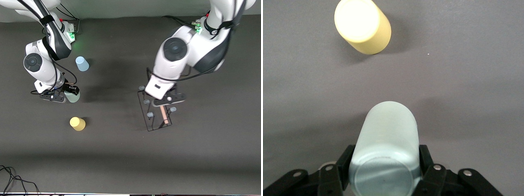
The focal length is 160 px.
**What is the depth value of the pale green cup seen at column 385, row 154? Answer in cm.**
11.2

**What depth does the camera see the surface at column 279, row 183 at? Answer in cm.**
9.7

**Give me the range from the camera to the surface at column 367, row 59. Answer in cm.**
28.2

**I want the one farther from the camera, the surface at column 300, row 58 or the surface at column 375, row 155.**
surface at column 300, row 58

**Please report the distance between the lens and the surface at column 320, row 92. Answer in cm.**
29.5

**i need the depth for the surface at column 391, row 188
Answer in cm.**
11.9

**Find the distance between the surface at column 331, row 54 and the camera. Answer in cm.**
28.1

